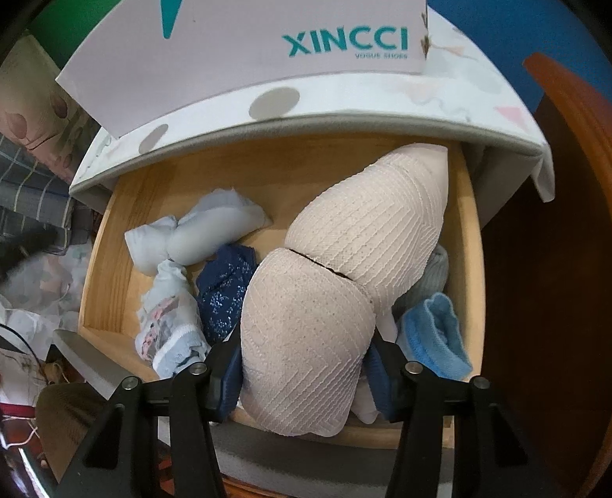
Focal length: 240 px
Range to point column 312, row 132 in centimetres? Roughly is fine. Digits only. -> 12
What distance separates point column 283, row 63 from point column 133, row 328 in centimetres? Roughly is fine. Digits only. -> 34
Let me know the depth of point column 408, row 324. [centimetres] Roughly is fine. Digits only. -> 13
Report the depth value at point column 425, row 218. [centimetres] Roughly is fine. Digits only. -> 9
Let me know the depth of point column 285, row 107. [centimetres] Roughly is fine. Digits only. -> 12
